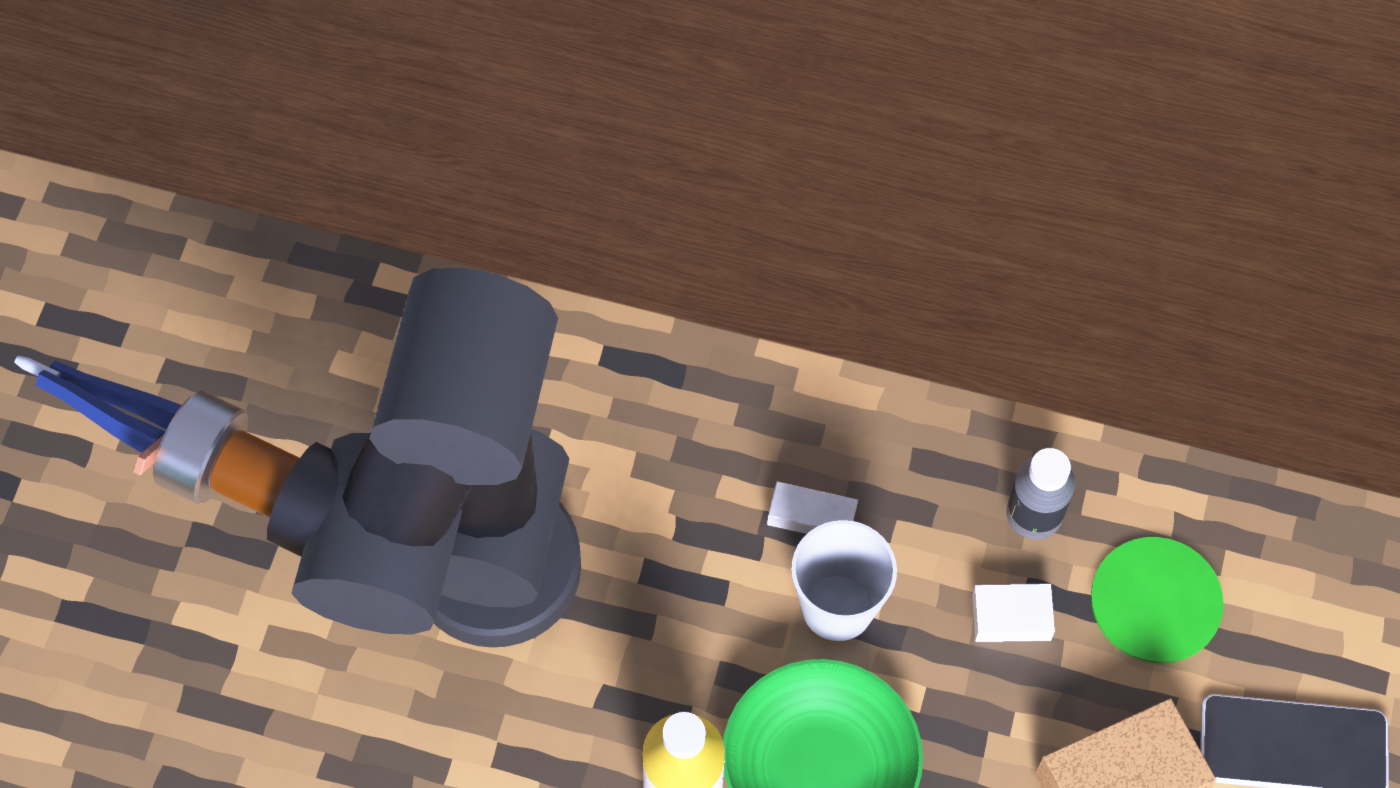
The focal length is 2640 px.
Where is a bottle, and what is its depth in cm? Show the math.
Location: (683, 753)
Edge pixels: (643, 750), (724, 750)
Span in pixels = 724 - 643 = 81 px
Real span ~ 5.8 cm
Distance from the camera = focal length * real span / span in pixels = 2640 * 5.8 / 81 = 189.0 cm
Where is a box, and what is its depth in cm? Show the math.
Location: (807, 508)
Edge pixels: (771, 503), (850, 520)
Span in pixels = sqrt((850 - 771)**2 + (520 - 503)**2) = 81 px
Real span ~ 6.4 cm
Distance from the camera = focal length * real span / span in pixels = 2640 * 6.4 / 81 = 208.6 cm
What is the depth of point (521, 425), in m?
1.712
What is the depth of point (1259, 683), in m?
2.045
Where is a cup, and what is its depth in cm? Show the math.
Location: (842, 578)
Edge pixels: (830, 522), (862, 631)
Span in pixels = sqrt((862 - 830)**2 + (631 - 522)**2) = 114 px
Real span ~ 8.6 cm
Distance from the camera = focal length * real span / span in pixels = 2640 * 8.6 / 114 = 199.2 cm
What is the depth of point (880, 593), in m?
2.026
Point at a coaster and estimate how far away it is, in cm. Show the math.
Location: (1157, 600)
Edge pixels: (1097, 570), (1216, 629)
Span in pixels = sqrt((1216 - 1097)**2 + (629 - 570)**2) = 133 px
Real span ~ 10.3 cm
Distance from the camera = focal length * real span / span in pixels = 2640 * 10.3 / 133 = 204.5 cm
